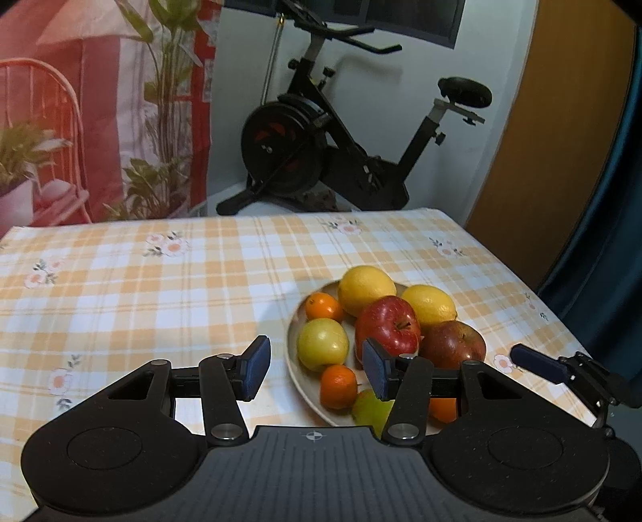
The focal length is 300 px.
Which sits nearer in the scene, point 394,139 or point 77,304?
point 77,304

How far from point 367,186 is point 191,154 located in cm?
68.2

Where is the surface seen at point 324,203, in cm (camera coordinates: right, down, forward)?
(5.1, -33.9, 146.7)

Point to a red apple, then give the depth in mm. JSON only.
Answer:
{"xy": [387, 327], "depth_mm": 237}

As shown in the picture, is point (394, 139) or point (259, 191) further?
point (259, 191)

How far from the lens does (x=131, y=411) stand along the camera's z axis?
0.061 meters

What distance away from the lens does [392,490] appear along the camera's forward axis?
43mm

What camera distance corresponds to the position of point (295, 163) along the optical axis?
1294mm

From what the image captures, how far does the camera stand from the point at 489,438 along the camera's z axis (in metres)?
0.052

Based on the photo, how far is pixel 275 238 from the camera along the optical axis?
0.420m

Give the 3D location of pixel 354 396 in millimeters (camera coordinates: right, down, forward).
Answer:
(31, 96, 217)

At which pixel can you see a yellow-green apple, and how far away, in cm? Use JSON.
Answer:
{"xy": [323, 343], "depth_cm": 23.8}

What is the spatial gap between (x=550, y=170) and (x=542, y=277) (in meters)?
0.326

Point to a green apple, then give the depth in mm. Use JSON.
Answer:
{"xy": [370, 409], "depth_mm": 198}

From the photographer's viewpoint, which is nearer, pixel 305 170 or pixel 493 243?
pixel 493 243

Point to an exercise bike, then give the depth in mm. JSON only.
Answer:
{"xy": [321, 152], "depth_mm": 1217}

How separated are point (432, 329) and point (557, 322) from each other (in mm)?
317

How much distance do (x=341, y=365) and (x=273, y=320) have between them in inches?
3.82

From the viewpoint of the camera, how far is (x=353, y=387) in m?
0.218

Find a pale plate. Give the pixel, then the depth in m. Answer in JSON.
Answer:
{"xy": [295, 371], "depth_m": 0.237}

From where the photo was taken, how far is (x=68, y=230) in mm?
353

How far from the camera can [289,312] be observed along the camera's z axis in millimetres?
316
